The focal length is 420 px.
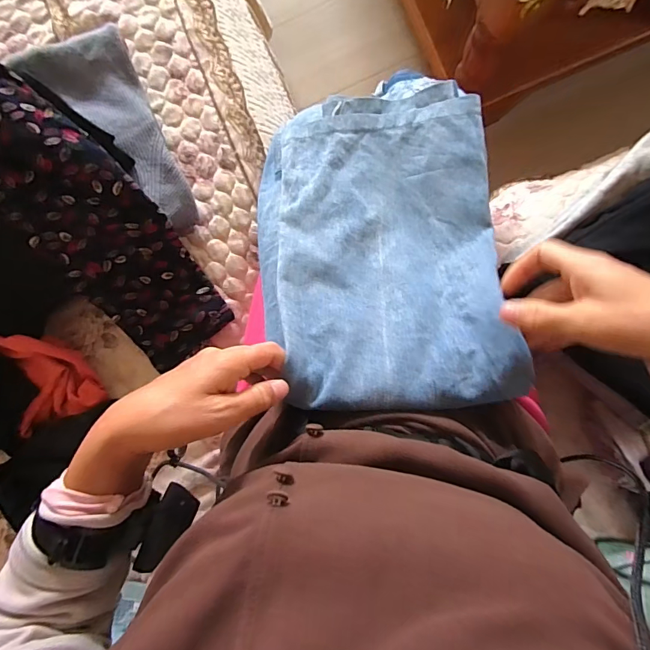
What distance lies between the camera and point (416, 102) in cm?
46.9

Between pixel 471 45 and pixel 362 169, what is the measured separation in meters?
0.432

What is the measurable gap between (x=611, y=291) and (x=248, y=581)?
27.1 centimetres

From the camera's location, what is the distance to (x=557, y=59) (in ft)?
2.535

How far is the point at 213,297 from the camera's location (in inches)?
20.41

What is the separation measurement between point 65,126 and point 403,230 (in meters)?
0.367

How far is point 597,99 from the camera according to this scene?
1.040 meters

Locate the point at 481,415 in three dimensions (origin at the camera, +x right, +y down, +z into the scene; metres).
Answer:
(0.131, 0.076, 0.351)

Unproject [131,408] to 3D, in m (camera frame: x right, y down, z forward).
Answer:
(-0.128, 0.055, 0.270)

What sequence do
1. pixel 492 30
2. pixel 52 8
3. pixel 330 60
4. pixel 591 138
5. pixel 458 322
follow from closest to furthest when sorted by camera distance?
pixel 458 322 < pixel 52 8 < pixel 492 30 < pixel 330 60 < pixel 591 138

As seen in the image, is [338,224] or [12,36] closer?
[338,224]

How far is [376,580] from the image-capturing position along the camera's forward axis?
0.199 meters

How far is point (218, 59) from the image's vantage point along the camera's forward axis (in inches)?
21.53

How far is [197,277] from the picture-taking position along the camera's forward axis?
0.515 metres

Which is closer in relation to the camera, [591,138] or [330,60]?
[330,60]

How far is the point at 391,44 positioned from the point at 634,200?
27.34 inches

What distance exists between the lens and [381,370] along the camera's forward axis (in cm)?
33.7

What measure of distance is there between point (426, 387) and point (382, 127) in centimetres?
29.8

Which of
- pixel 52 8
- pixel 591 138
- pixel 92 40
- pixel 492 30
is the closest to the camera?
pixel 92 40

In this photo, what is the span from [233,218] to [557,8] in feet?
1.786

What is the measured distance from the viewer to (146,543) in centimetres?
30.0

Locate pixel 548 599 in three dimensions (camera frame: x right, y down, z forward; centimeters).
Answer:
(10.1, 12.4, 18.9)

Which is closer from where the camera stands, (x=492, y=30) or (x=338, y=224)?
(x=338, y=224)
